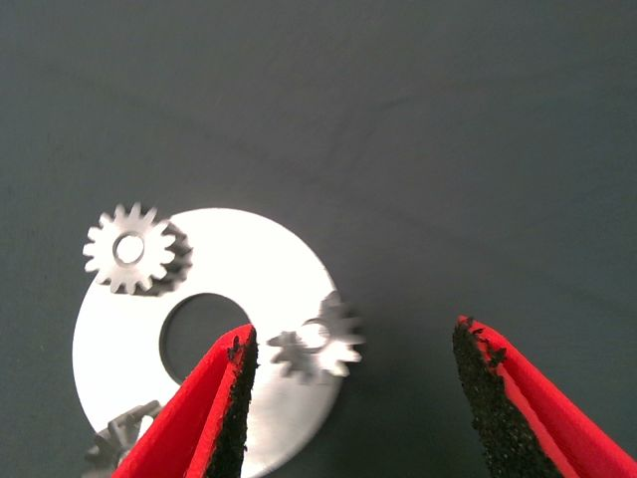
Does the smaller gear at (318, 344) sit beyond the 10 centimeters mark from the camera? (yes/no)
yes

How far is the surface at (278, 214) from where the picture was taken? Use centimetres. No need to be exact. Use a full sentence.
In this image, the depth of the surface at (278, 214) is roughly 21 centimeters.

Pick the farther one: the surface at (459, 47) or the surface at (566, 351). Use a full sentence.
As for the surface at (459, 47) and the surface at (566, 351), the farther away is the surface at (459, 47).

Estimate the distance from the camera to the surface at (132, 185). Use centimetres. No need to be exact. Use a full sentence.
The surface at (132, 185) has a depth from the camera of 21 centimeters.

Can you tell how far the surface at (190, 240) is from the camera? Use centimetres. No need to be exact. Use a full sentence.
Looking through the camera, the surface at (190, 240) is about 20 centimeters away.

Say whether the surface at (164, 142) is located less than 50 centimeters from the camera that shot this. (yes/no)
yes

